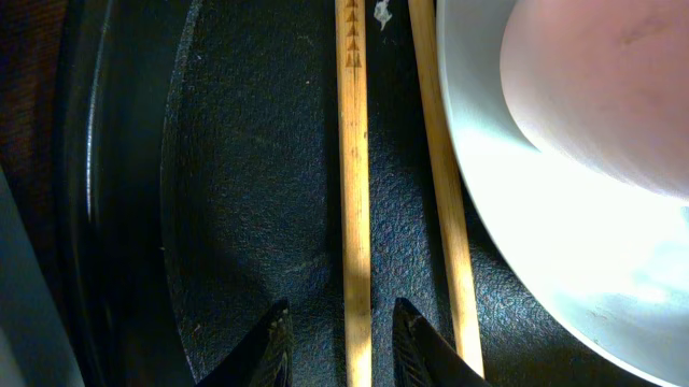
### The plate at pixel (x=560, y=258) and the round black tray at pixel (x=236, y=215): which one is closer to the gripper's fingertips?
the round black tray

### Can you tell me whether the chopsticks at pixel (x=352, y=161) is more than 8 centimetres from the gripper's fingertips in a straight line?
no

